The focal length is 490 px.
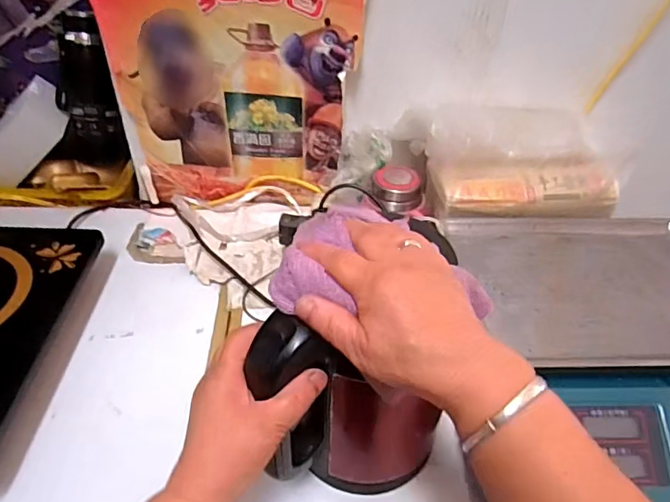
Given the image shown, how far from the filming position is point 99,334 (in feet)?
2.004

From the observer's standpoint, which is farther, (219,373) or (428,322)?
(219,373)

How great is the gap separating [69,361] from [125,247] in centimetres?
20.3

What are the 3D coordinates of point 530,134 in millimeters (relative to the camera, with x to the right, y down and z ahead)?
(282, -168, 702)

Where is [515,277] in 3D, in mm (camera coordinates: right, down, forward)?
(214, 32, 573)

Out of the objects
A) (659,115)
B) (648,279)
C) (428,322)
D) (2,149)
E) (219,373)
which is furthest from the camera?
(659,115)

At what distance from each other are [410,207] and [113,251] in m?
0.440

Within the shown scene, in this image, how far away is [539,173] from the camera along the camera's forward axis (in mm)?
686

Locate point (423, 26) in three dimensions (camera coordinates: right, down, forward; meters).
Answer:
(0.124, -0.314, 0.688)

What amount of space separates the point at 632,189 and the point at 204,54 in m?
0.914

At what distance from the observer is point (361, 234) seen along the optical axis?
1.071 ft

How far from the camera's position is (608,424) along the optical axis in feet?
1.501

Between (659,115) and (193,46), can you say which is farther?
(659,115)

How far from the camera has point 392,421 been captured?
44.7cm

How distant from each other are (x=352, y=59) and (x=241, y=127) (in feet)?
0.666

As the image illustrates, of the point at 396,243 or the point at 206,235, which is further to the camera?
the point at 206,235

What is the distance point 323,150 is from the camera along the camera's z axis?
792 millimetres

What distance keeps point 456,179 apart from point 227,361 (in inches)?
17.72

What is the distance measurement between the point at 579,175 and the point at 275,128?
1.479 feet

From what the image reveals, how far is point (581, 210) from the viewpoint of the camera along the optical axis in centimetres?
67.5

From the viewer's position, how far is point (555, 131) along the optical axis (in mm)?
707

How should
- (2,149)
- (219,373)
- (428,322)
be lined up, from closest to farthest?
(428,322) → (219,373) → (2,149)

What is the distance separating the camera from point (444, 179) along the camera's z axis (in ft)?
2.190
